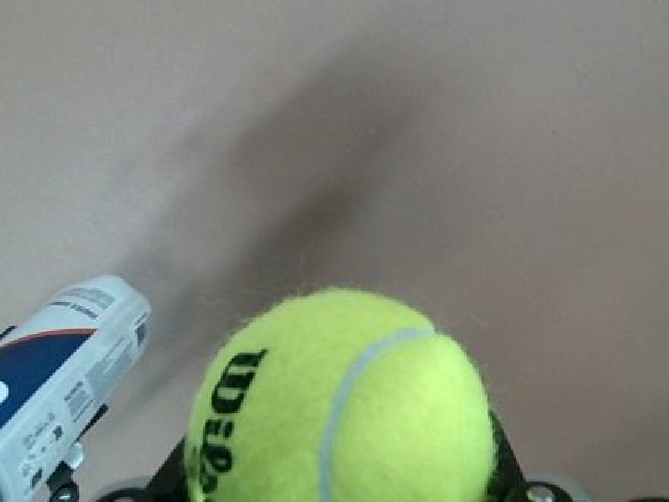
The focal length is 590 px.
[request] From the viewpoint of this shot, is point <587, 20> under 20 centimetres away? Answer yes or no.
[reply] no
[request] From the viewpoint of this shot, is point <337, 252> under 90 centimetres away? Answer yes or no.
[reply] yes
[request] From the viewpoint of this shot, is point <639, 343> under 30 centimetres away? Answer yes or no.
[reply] no
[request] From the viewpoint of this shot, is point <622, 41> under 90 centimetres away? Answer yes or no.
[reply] yes
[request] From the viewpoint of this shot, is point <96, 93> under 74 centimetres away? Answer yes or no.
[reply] yes
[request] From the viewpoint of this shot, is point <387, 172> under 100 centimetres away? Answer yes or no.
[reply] yes
